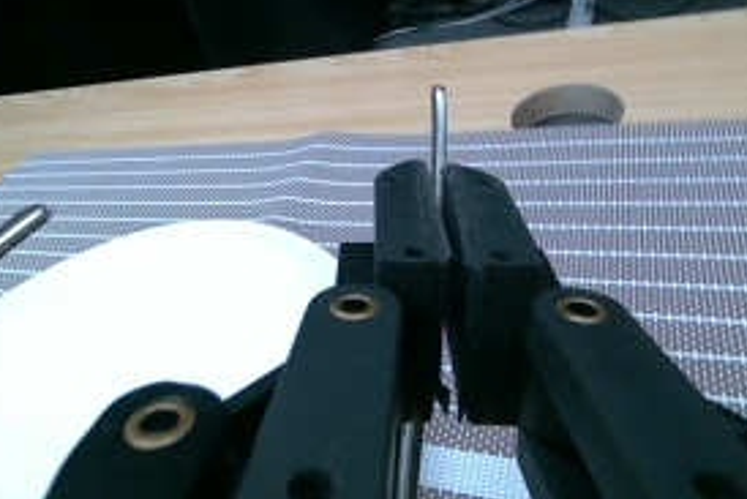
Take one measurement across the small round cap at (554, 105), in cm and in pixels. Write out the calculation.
True span ≈ 4.9 cm
Edge pixels: (513, 107), (622, 103)
Apparent span = √((622 − 513)² + (107 − 103)²) = 109 px
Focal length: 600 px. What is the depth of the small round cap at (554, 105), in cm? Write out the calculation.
Distance = focal length × true span ÷ apparent span = 600 × 4.9 ÷ 109 = 27.0 cm
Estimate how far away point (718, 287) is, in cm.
17.9
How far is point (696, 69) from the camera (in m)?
0.271
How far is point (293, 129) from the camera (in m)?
0.327
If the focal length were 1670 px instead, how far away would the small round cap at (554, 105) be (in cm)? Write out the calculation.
Distance = focal length × true span ÷ apparent span = 1670 × 4.9 ÷ 109 = 75.1 cm
